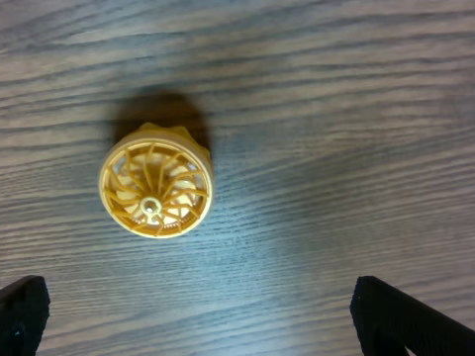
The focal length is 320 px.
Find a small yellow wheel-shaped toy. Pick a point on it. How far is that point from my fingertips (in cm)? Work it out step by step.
Where the fingertips would meet: at (194, 294), depth ≈ 9.5 cm
Small yellow wheel-shaped toy: at (156, 171), depth ≈ 13.7 cm
Ahead = object depth - fingertip depth = 13.7 - 9.5 = 4.2 cm
Right of the fingertips ≈ -1.6 cm
Down from the fingertips ≈ -3.7 cm
Total distance = √(ahead² + right² + down²) = √(4.2² + (-1.6)² + (-3.7)²) = 5.8 cm
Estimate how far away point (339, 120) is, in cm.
15.0
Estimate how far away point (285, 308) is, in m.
0.202
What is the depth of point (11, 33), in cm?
13.7
